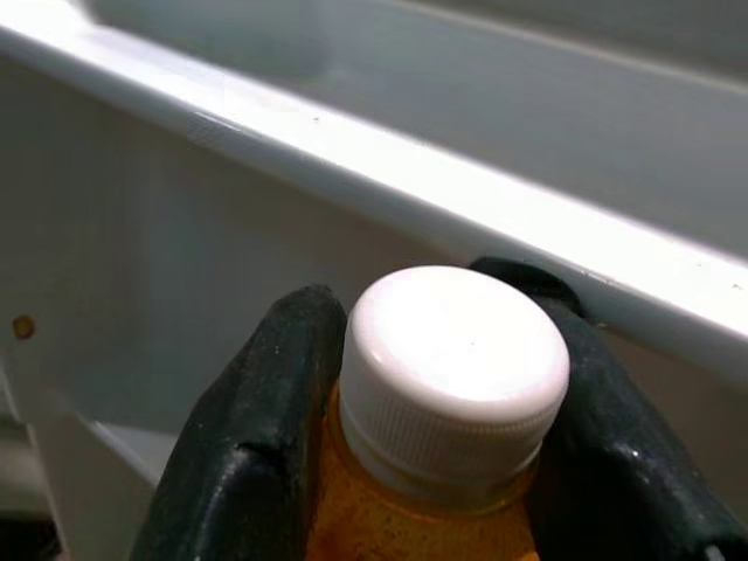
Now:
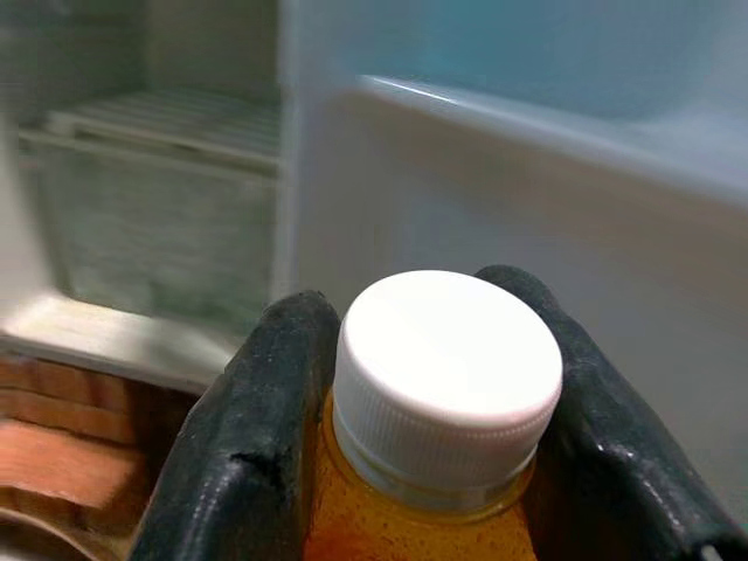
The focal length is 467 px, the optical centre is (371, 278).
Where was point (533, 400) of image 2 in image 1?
on the gripper
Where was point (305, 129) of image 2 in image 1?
[40, 456]
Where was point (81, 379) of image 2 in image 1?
out of view
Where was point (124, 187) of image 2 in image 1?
out of view
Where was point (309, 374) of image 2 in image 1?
on the gripper
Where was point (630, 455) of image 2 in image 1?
on the gripper
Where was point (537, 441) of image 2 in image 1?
on the gripper
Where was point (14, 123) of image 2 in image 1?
out of view
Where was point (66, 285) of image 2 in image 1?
out of view
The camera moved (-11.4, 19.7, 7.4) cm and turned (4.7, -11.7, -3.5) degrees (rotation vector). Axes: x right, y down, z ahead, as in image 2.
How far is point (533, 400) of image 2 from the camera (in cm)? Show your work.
In image 1: it moves with the camera, so can't triangulate
Depth: about 5.5 cm
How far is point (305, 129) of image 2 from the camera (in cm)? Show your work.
In image 1: (40, 456)
Lens distortion: small
Corrected for the turn = (40, 456) rotated by (-4.7, 11.7, 3.5) degrees = (149, 462)
Parallax in y = 462 - 129 = 333 px
Pixels from centre = 462 - 278 = 184 px
Depth = (focal length * move down - pixels from centre * move ahead) / parallax = (467 * 19.7 - 184 * 7.4) / 333 = (9199.9 - 1361.6) / 333 = 7838.3 / 333 = 23.5 cm
